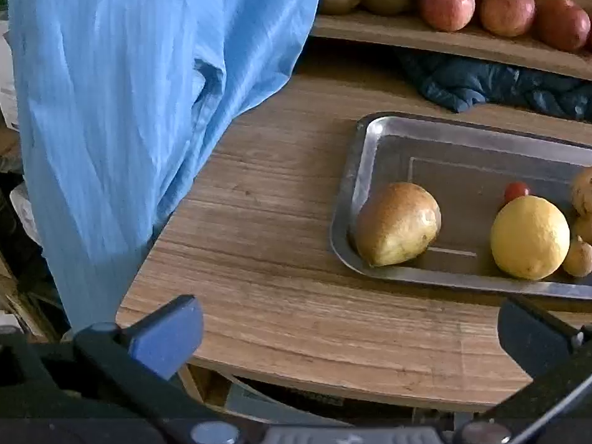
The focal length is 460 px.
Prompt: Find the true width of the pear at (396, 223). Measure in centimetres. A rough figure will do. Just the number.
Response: 6

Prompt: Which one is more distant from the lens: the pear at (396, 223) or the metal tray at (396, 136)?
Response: metal tray

